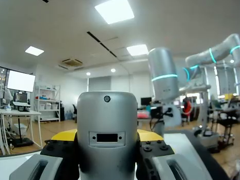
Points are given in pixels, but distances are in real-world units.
Point 122,34 and point 67,73 are 3.91 m apart.
The range from the camera to point 155,83 is 0.37 m.
In this photo, of point 122,34 and point 114,54, the one closer to the camera is point 122,34.
distance from point 169,78 to point 134,45 is roughly 3.05 m
Point 134,45 sits 3.09 m from the camera.
Relative to the camera, point 67,73 sits at a depth of 5.19 m.
A string stretched from point 82,28 to point 155,83 would measure 2.46 m.
Point 82,28 is at a depth of 2.14 m.
